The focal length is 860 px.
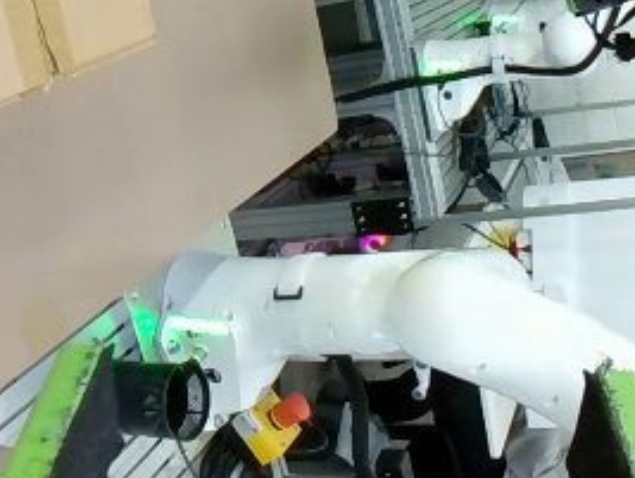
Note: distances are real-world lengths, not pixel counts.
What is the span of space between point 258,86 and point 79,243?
1.101ft

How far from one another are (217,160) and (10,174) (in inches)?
10.99

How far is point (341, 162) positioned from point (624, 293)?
2.685 feet

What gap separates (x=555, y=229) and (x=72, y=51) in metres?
1.620

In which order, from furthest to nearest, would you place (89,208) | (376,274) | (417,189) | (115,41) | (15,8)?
(417,189) → (376,274) → (89,208) → (115,41) → (15,8)

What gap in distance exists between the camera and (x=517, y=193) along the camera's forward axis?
2.280 meters

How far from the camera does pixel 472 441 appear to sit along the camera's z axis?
208.9 cm

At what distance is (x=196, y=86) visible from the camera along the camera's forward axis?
2.663ft

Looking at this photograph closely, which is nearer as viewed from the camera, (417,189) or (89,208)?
(89,208)

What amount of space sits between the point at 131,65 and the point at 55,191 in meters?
0.151

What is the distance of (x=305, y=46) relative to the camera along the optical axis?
3.385 feet

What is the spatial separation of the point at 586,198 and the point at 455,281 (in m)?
1.338

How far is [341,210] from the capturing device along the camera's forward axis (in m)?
2.153

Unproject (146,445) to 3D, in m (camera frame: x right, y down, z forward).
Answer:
(-0.188, 0.232, 0.930)

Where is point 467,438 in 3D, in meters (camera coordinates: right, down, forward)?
(0.372, 0.499, 2.090)

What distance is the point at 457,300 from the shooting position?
75.3cm

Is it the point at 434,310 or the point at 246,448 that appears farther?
the point at 246,448

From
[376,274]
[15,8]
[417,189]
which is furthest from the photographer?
[417,189]

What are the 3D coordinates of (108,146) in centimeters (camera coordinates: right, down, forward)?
(-17.2, -7.5, 69.1)

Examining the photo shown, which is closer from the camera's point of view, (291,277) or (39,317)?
(39,317)

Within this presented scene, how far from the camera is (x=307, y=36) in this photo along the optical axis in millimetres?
1041

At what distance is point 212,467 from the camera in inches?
40.52

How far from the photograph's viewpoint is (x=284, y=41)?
97.9 cm
